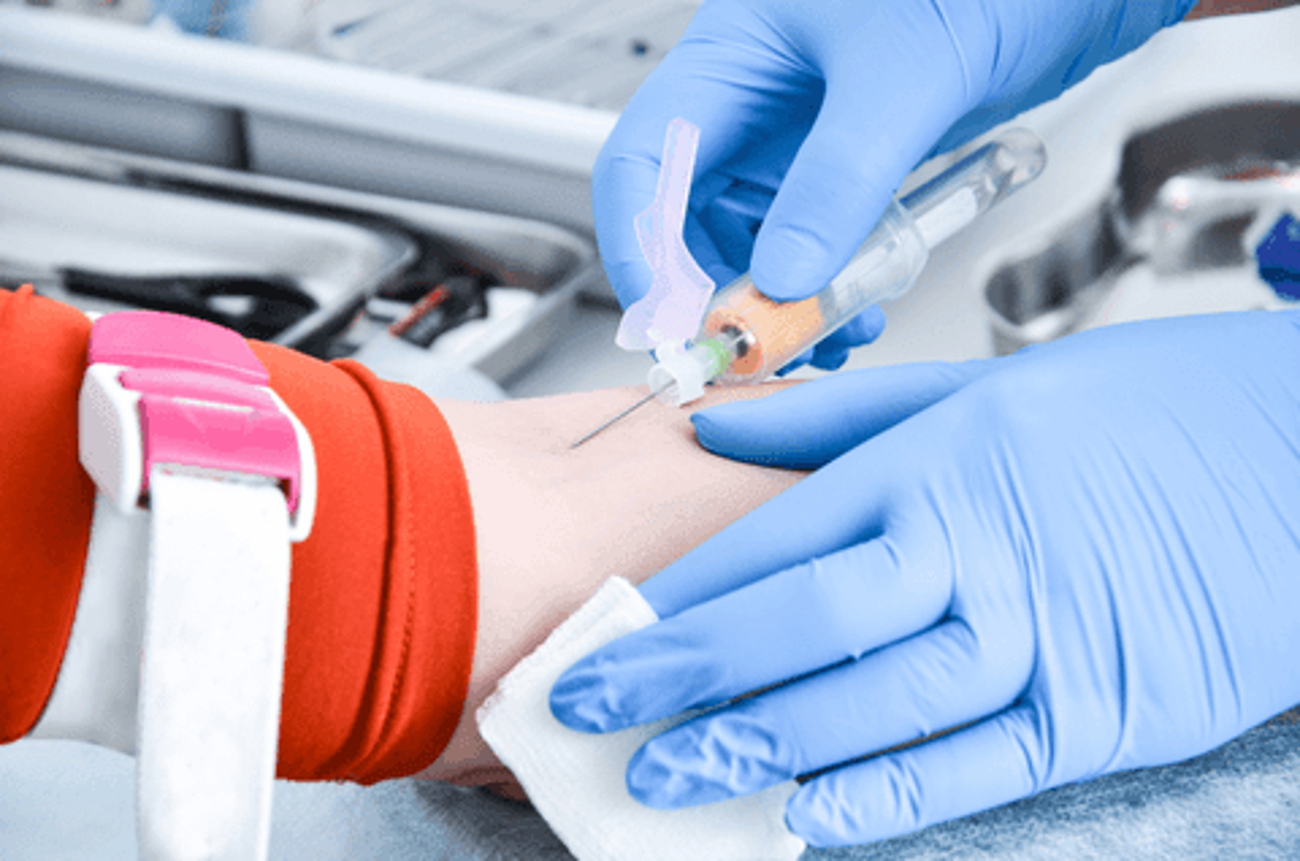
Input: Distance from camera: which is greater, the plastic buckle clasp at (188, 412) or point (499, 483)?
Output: The farther one is point (499, 483).
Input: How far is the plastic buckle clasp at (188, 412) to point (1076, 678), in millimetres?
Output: Around 194 millimetres.
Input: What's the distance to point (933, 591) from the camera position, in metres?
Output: That's 0.331 metres.
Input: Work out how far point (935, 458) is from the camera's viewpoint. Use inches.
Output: Looks like 13.8 inches.
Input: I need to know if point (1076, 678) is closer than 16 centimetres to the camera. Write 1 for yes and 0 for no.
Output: 0
